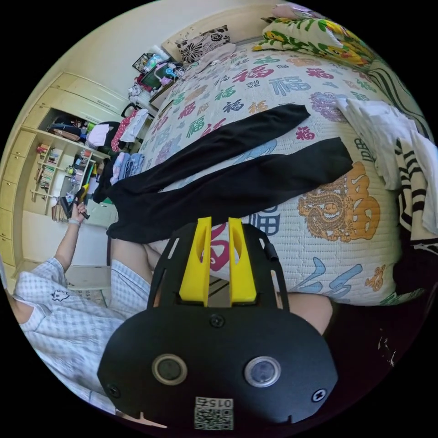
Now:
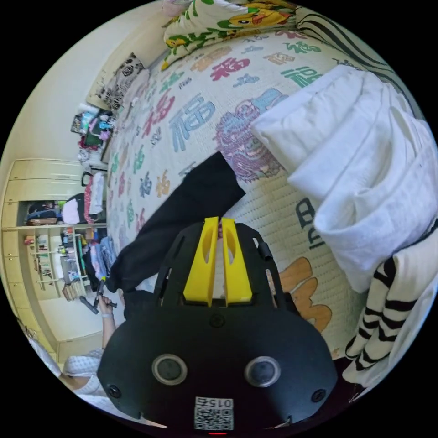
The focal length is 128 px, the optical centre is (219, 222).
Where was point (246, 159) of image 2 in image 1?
[330, 112]
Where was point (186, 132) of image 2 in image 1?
[287, 89]
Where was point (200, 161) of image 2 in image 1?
[298, 103]
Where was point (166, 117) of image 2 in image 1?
[266, 77]
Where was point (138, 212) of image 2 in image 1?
[213, 122]
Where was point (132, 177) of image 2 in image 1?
[213, 102]
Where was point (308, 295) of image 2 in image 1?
[364, 186]
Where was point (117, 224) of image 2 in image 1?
[163, 141]
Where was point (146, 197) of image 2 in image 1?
[232, 112]
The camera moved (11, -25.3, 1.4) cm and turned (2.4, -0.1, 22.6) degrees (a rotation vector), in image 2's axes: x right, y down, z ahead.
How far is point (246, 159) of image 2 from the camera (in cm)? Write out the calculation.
In image 1: (330, 112)
Lens distortion: too large to triangulate
Estimated depth ≈ 16.7 cm
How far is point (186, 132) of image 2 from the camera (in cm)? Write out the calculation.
In image 1: (287, 89)
Lens distortion: too large to triangulate
Estimated depth ≈ 23.2 cm
